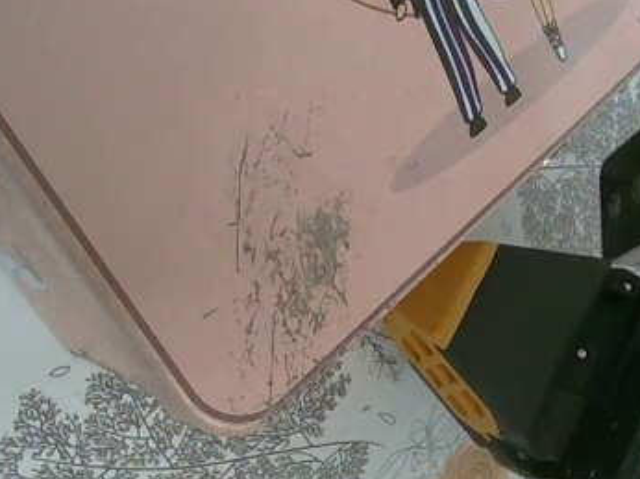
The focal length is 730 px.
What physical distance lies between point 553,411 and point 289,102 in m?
0.117

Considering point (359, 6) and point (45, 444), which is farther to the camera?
point (45, 444)

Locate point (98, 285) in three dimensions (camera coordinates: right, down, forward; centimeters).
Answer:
(-3.7, 0.8, 12.2)

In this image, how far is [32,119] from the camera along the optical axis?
116mm

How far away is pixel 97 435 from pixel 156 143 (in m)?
0.114

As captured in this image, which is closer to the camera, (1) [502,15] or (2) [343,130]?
(2) [343,130]

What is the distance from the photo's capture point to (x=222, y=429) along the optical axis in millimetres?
136

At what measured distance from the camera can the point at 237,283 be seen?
5.39 inches

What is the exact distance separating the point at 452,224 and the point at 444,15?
1.87 inches

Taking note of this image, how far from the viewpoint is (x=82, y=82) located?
0.395 ft

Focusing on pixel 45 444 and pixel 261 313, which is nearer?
pixel 261 313

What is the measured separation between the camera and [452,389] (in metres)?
0.222

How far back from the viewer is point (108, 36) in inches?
4.85

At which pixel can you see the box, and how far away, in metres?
(263, 71), 0.141 metres

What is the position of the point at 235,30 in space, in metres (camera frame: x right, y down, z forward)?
(-0.015, -0.038, 0.137)

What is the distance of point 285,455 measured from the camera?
24.5 cm

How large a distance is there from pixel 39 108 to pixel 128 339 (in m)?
0.041

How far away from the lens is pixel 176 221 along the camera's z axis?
0.426ft
